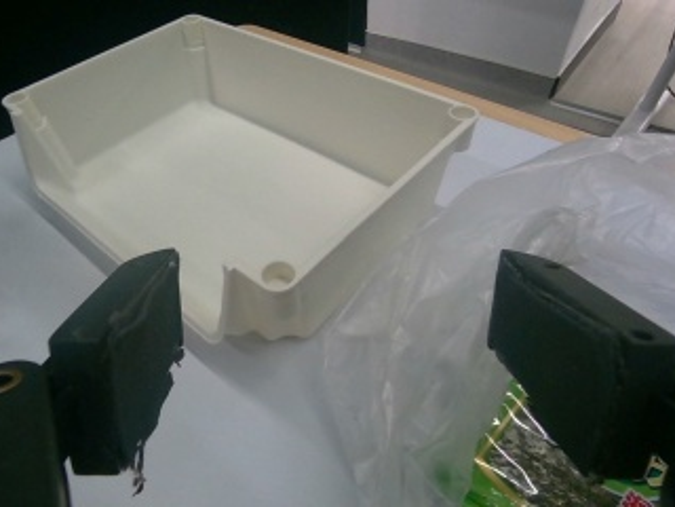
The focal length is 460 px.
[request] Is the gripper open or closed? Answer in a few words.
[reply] It is open.
[request] Which is farther from the spot the photo was taken from, point x=222, y=96 or point x=616, y=271?
[reply] Point x=222, y=96.
[request] Has the green packet near x=530, y=461 got more than 0.39m of space between it and the camera?
[reply] Nope.
[request] Tell me the distance from the viewpoint to point x=41, y=26.
[reply] Approx. 0.744m.
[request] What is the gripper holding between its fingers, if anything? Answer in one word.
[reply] Nothing
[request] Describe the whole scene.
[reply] Two dark gripper fingers reach in from the left and right over a white surface. An empty cream-coloured plastic tray with a low open front sits toward the upper left. On the right is a clear plastic bag, with a shiny green packet visible at the bottom.
